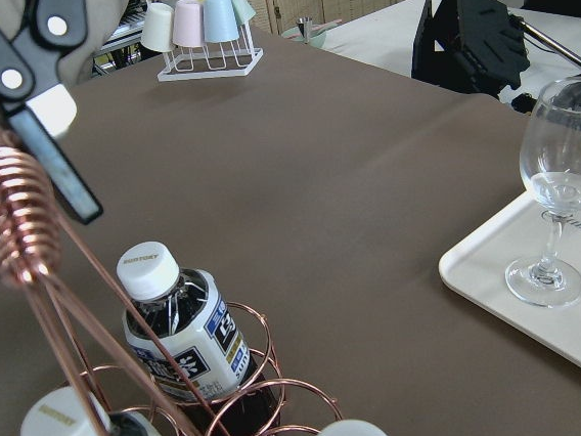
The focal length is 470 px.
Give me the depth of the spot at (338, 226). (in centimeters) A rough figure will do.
Approx. 59 cm
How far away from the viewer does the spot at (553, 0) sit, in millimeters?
Approx. 1456 mm
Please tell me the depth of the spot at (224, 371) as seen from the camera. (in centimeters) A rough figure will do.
Approx. 30 cm
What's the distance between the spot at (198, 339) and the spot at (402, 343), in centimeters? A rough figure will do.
Approx. 23 cm
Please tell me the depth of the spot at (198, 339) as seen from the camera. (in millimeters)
Approx. 277 mm
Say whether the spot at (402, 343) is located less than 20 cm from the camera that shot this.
No
